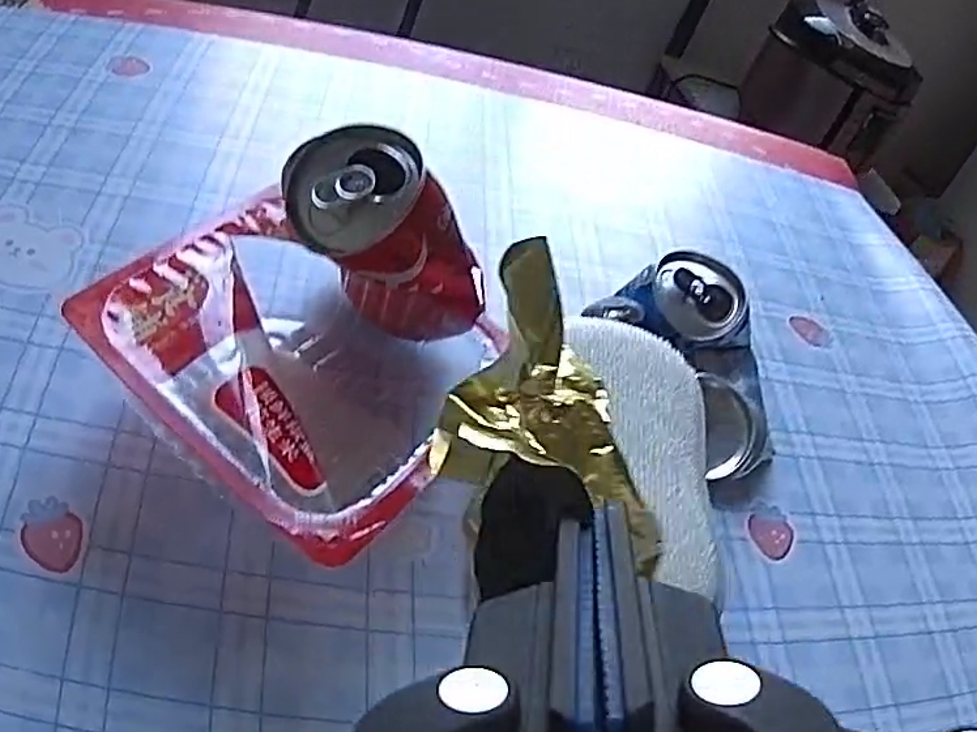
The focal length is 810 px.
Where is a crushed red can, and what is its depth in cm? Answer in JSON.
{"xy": [388, 242], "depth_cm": 27.0}
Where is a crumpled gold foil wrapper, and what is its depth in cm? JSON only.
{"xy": [538, 411], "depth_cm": 14.2}
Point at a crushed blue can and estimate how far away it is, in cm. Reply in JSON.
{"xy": [688, 307], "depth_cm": 40.2}
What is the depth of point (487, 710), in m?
0.07
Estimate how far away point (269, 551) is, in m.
0.26
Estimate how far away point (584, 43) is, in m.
1.46
